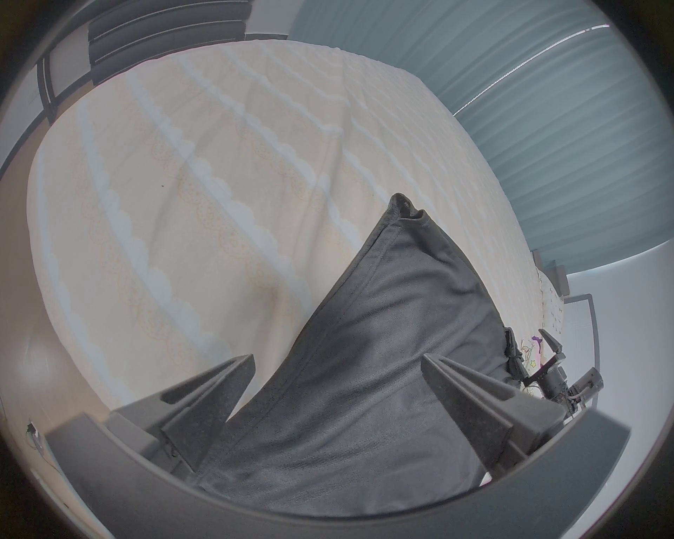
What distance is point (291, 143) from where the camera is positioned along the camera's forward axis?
16.2 cm

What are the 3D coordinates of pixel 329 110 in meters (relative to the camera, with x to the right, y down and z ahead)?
(-0.009, -0.220, 0.203)

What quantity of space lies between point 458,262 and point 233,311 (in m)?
0.279

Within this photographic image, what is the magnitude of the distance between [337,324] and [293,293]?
4.2 cm

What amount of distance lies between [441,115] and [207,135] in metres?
0.833

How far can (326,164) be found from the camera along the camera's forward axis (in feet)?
0.565

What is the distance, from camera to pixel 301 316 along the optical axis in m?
0.131

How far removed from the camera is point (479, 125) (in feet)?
2.720

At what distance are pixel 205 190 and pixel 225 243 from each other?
48 millimetres

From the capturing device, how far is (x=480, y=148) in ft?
3.049

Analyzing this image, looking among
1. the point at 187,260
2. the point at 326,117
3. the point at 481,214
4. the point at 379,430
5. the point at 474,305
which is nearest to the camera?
the point at 187,260

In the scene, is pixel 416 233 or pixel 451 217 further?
pixel 451 217

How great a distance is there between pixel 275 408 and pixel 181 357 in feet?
0.232

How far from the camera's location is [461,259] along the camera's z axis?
24.0 cm

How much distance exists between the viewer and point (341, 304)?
0.146m

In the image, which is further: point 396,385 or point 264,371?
point 396,385

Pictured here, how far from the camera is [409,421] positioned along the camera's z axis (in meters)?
0.145

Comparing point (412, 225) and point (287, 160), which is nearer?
point (287, 160)

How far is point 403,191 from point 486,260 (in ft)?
0.881

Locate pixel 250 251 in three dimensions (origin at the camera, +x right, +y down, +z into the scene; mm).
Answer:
(-62, -13, 125)

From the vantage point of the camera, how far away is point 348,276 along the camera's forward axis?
0.156 meters

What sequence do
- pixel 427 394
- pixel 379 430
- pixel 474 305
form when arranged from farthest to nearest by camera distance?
1. pixel 474 305
2. pixel 427 394
3. pixel 379 430

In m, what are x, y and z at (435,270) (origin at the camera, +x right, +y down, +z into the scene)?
(0.121, 0.000, 0.205)
